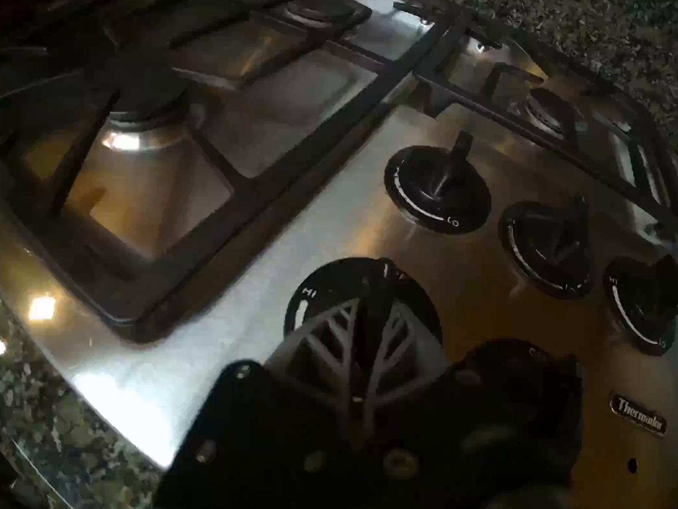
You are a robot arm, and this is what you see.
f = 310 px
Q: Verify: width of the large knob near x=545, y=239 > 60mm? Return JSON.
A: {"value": false}
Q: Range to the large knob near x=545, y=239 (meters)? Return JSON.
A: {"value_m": 0.170}
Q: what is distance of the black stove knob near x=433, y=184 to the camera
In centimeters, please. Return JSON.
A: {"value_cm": 17.3}
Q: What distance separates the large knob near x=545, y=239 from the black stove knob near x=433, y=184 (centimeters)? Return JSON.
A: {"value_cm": 7.1}
